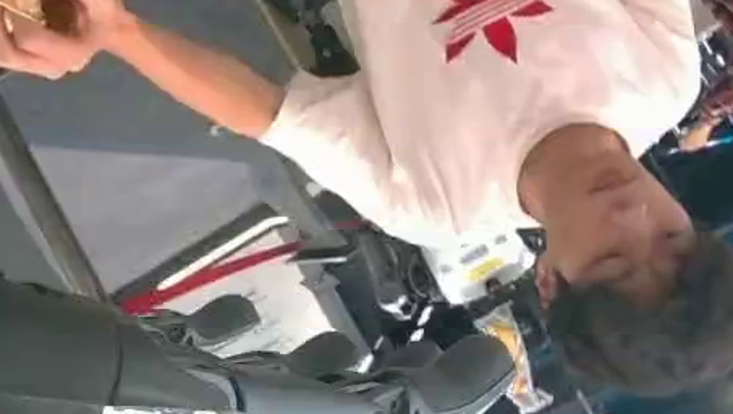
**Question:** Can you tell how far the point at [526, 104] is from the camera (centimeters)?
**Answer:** The depth is 74.6 cm.

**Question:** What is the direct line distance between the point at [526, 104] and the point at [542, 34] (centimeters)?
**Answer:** Around 7.8 cm.

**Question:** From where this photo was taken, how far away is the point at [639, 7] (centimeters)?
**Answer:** 76.9 cm from the camera.

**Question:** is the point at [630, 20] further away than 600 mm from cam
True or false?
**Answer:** true

